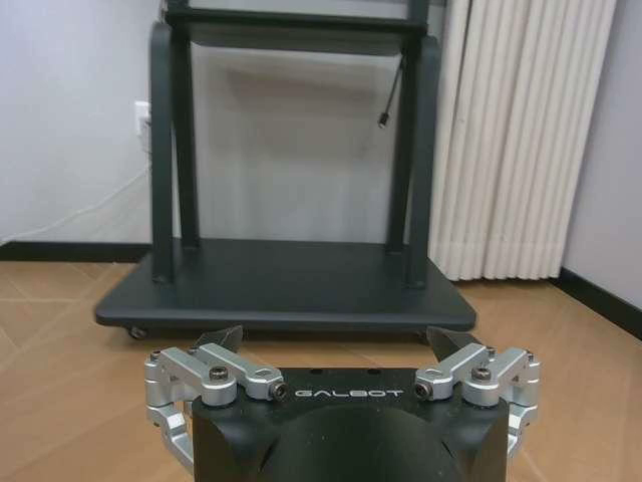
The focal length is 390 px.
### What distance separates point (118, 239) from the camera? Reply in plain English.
About 42.8 inches from the camera.

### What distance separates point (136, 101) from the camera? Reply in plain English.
About 38.5 inches from the camera.

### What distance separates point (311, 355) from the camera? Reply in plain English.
About 28.6 inches from the camera.

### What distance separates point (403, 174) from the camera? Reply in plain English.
About 37.4 inches from the camera.

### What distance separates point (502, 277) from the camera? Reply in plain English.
About 41.3 inches from the camera.

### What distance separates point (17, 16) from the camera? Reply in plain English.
About 35.4 inches from the camera.

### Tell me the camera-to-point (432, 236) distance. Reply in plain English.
39.5 inches, roughly.

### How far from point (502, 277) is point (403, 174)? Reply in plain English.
About 15.7 inches apart.

